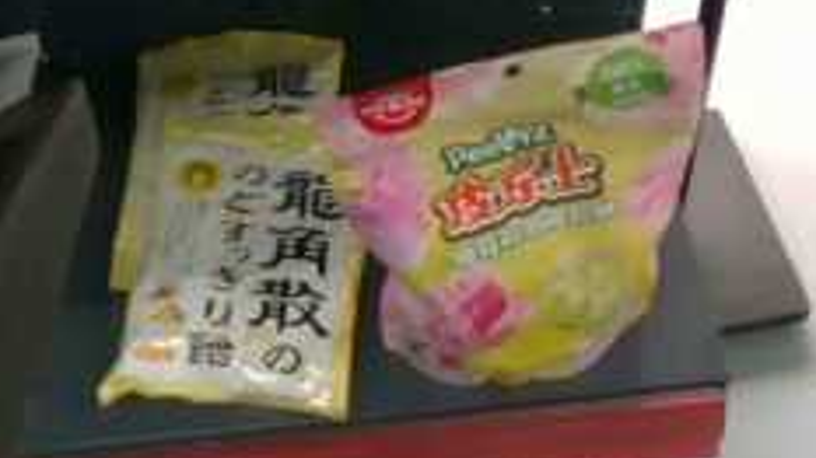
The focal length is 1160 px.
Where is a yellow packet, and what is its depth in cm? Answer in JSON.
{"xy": [246, 295], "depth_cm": 63.7}
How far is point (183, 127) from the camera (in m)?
0.70
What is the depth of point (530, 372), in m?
0.62
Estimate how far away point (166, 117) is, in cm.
71.8
